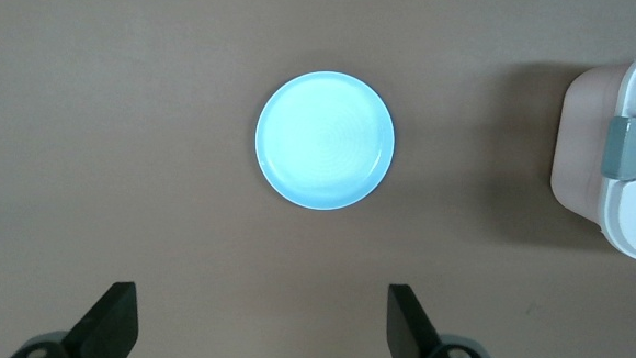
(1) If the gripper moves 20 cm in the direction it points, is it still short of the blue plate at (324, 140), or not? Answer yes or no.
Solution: yes
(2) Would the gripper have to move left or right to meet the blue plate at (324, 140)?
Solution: right
